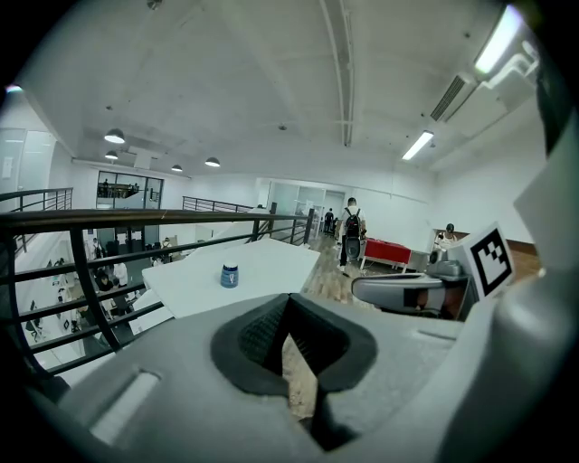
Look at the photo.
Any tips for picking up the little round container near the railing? Grip it around the sides, gently
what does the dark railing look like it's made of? Painted metal
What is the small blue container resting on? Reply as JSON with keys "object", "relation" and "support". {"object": "small blue container", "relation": "on", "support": "white tabletop"}
how far away is the spot @ (229, 275) from the camera in this shot
In m, please. approx. 0.52 meters
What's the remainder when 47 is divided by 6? 5
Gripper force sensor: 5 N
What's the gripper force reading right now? The gripper force sensor reads 5 N.
